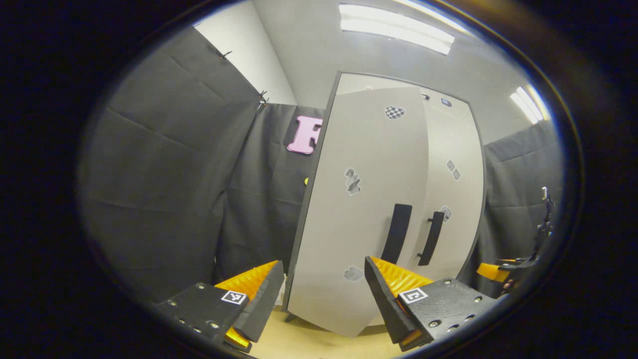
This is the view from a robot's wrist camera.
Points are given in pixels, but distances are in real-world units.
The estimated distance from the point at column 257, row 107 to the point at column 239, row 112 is 262 mm.
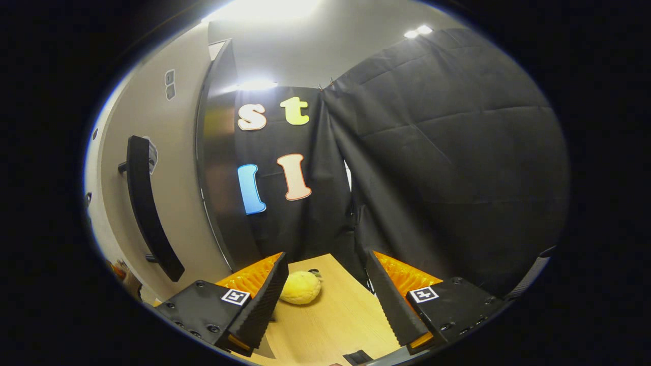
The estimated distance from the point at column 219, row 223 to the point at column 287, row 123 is 901 mm.
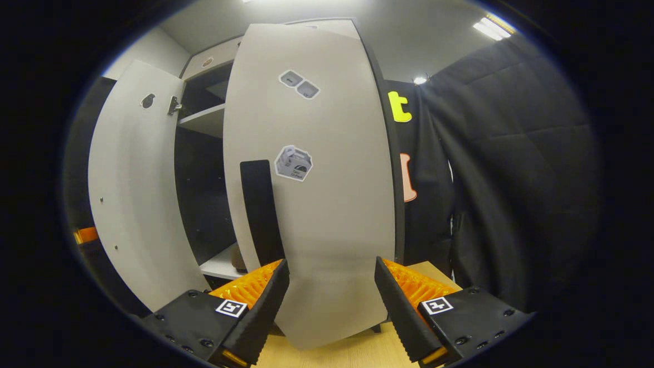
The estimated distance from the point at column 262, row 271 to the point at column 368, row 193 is 201 mm.
